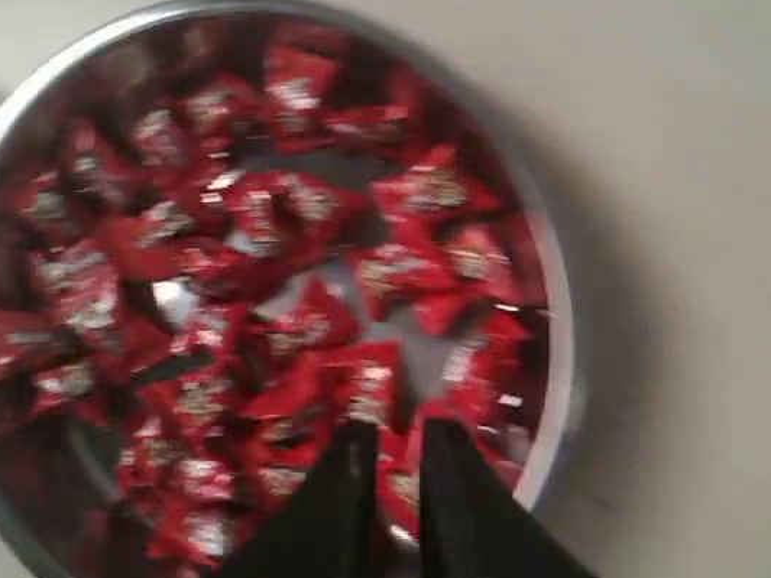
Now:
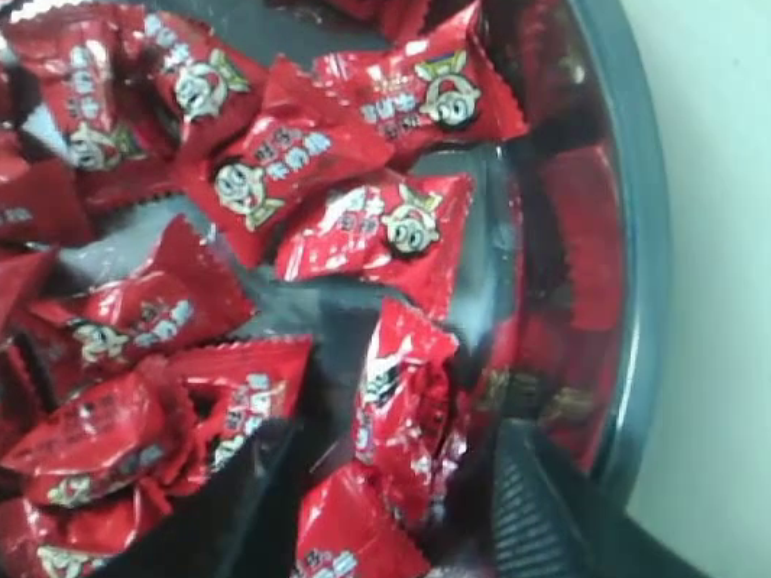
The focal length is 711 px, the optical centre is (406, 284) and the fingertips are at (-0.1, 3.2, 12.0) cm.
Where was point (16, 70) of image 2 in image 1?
[222, 212]
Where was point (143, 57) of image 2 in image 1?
[286, 195]
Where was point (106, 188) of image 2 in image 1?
[275, 267]
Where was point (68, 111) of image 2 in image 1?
[251, 227]
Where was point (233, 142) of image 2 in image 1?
[338, 233]
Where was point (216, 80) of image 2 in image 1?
[324, 202]
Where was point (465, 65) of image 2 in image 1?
[454, 175]
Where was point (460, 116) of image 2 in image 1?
[457, 201]
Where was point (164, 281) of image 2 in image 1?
[310, 311]
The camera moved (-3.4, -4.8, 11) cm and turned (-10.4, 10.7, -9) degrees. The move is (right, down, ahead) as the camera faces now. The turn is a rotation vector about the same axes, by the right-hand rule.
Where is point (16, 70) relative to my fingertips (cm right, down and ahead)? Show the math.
Match in image 1: (222, 212)
Lens distortion: small
With the camera's turn undone = (222, 212) rotated by (10.4, -10.7, 9) degrees = (87, 25)
Parallax in x = 87 - 16 = 71 px
Pixels from centre = 87 - 406 = -319 px
Depth = (focal length * move right - pixels from centre * move ahead) / parallax = (711 * (-3.4) - (-319) * 11) / 71 = (-2417.4 - (-3509)) / 71 = 1091.6 / 71 = 15.4 cm
Right of the camera ≈ -8.3 cm
Down from the camera ≈ -4.6 cm
Offset = (right, down, depth) - fingertips = (-8.3, -4.6, 15.4) - (-0.1, 3.2, 12.0) = (-8.2, -7.8, 3.4) cm
Would the fingertips close on that exact spot? no
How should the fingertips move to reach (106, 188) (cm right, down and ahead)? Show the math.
Match in image 1: (275, 267)
Lens distortion: small
With the camera's turn undone = (275, 267) rotated by (10.4, -10.7, 9) degrees = (142, 98)
Parallax in y = 98 - 188 = -90 px
Pixels from centre = 98 - 284 = -186 px
Depth = (focal length * move down - pixels from centre * move ahead) / parallax = (711 * (-4.8) - (-186) * 11) / (-90) = (-3412.8 - (-2046)) / (-90) = -1366.8 / (-90) = 15.2 cm
Right of the camera = (x - centre x) * depth / focal length = (106 - 406) * 15.2 / 711 = -6.4 cm
Down from the camera = (y - centre y) * depth / focal length = (188 - 284) * 15.2 / 711 = -2.1 cm
Offset = (right, down, depth) - fingertips = (-6.4, -2.1, 15.2) - (-0.1, 3.2, 12.0) = (-6.3, -5.3, 3.2) cm
Would the fingertips close on that exact spot? no
